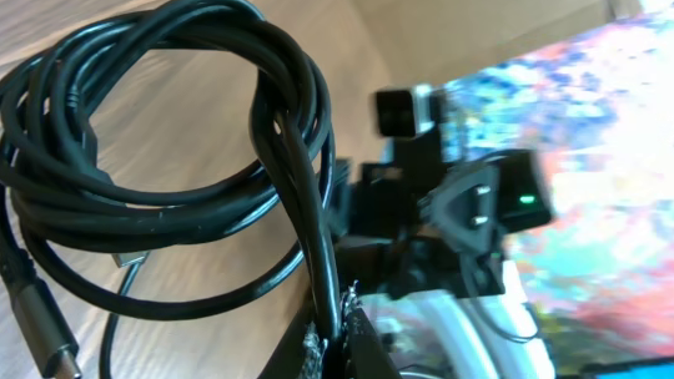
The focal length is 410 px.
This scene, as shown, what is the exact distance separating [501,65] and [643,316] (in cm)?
96.1

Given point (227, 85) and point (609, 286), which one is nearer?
point (227, 85)

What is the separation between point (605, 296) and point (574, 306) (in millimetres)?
100

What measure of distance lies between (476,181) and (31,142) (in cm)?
24.8

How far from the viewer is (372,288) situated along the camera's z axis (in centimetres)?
46.9

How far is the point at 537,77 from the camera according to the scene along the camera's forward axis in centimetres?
86.4

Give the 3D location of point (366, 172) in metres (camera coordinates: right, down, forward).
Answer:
(0.026, -0.015, 0.365)

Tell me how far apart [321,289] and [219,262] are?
0.342 metres

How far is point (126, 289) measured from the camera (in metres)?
0.318

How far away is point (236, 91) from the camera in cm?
48.4

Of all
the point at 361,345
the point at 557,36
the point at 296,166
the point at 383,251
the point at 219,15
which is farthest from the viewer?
the point at 557,36

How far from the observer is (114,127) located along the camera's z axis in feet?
1.133

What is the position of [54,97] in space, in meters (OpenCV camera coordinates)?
(-0.090, -0.029, 0.128)

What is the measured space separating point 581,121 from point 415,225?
30.42 inches

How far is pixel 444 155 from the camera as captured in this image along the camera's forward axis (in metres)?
0.322

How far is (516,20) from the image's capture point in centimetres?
78.8

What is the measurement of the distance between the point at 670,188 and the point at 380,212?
96.9cm

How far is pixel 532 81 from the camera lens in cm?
87.4

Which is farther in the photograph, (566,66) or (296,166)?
(566,66)

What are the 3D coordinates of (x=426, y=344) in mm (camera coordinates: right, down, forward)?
(352, 613, 1611)

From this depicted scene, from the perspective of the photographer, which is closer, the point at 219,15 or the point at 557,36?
the point at 219,15

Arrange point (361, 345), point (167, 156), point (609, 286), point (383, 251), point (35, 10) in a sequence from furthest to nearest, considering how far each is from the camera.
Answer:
1. point (609, 286)
2. point (383, 251)
3. point (167, 156)
4. point (35, 10)
5. point (361, 345)

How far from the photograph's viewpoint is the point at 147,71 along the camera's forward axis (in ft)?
1.265
